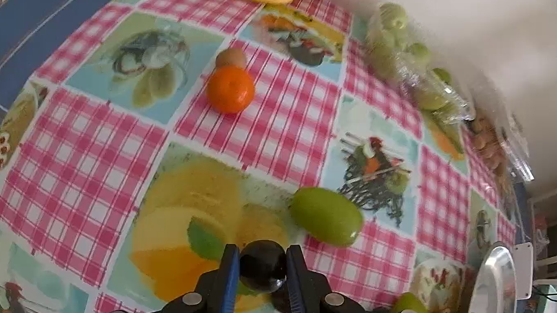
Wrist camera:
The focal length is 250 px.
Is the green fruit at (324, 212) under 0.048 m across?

yes

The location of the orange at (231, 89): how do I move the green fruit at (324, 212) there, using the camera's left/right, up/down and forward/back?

0.063 m left, 0.086 m up and 0.009 m forward

